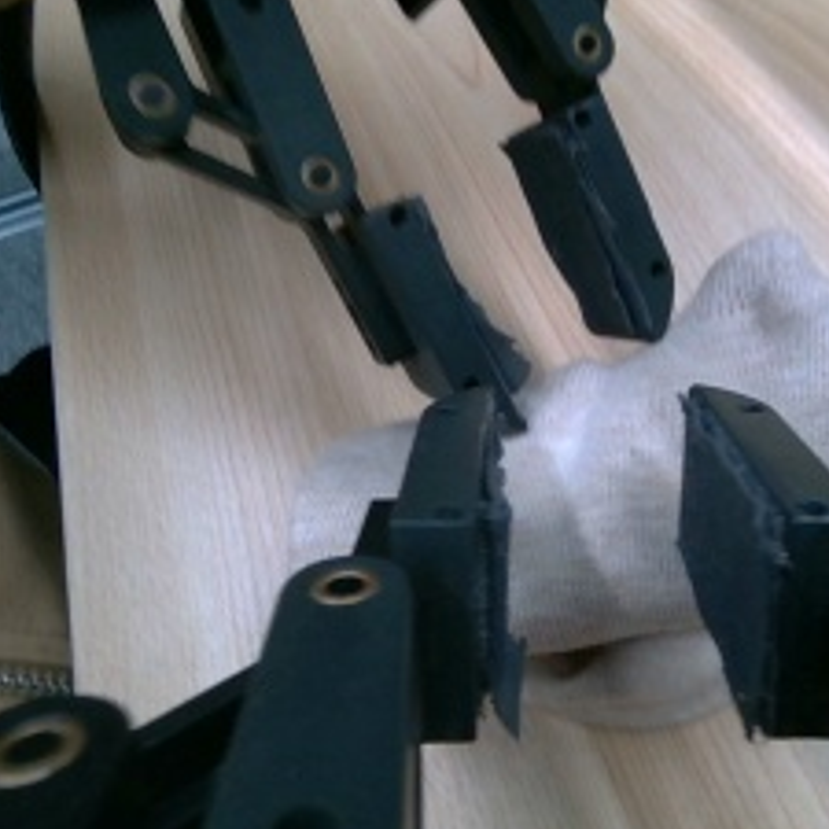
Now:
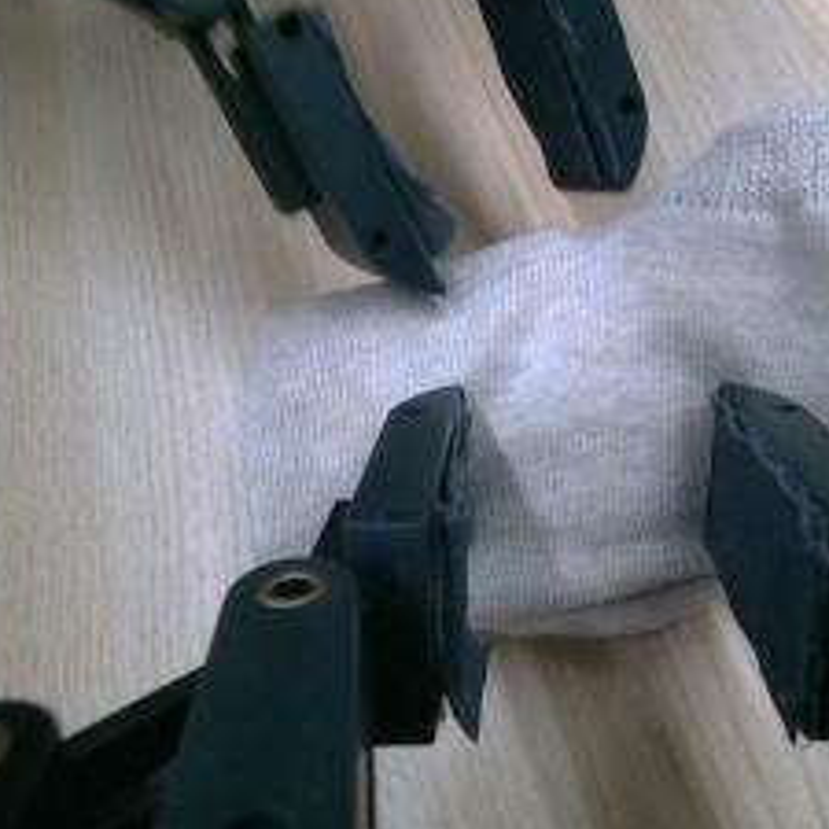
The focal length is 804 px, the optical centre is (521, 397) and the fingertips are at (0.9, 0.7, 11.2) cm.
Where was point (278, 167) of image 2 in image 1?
[381, 326]
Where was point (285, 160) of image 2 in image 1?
[388, 319]
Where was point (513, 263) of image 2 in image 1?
[554, 385]
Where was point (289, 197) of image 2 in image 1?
[391, 351]
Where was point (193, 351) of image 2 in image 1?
[266, 494]
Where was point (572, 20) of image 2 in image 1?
[606, 202]
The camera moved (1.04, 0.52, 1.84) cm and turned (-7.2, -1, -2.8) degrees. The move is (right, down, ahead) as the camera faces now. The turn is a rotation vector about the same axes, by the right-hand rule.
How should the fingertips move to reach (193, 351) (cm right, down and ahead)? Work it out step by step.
In image 1: (266, 494)
Lens distortion: small
Without the rotation = (266, 494) rotated by (7.2, 1, 2.8) degrees = (281, 380)
Parallax in x = 281 − 193 = 88 px
Pixels from centre = 281 − 521 = -240 px
Depth = (focal length × move right − pixels from centre × move ahead) / parallax = (804 × 1.04 − (-240) × 1.84) / 88 = (836.16 − (-441.6)) / 88 = 1277.76 / 88 = 14.5 cm
Right of the camera = (x − centre x) × depth / focal length = (193 − 521) × 14.5 / 804 = -5.9 cm
Down from the camera = (y − centre y) × depth / focal length = (351 − 397) × 14.5 / 804 = -0.8 cm
Offset = (right, down, depth) − fingertips = (-5.9, -0.8, 14.5) − (0.9, 0.7, 11.2) = (-6.8, -1.5, 3.3) cm
If I closed now, would that point be between the fingertips? no
